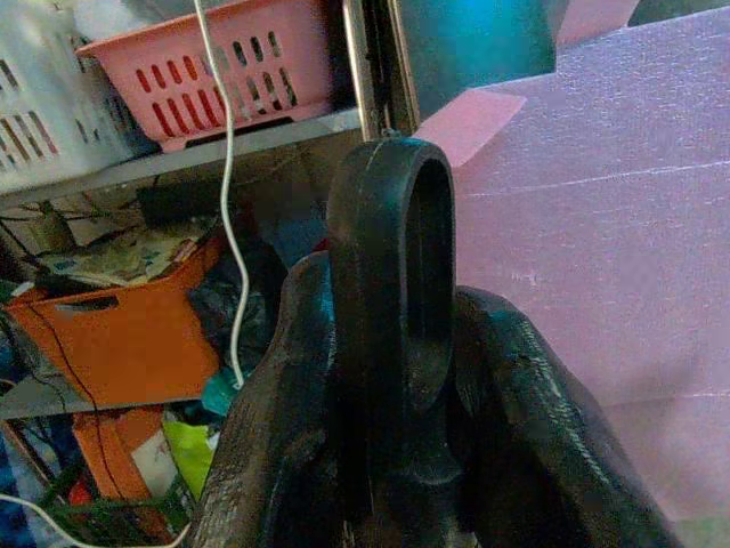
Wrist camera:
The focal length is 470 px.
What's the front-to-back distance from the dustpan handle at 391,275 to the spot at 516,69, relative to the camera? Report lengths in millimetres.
about 191 millimeters
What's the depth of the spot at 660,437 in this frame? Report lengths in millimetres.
about 337 millimeters
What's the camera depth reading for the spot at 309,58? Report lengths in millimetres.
about 477 millimeters
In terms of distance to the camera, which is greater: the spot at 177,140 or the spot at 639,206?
the spot at 177,140
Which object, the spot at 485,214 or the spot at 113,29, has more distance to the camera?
the spot at 113,29
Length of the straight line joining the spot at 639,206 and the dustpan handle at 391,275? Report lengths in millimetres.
about 268 millimeters
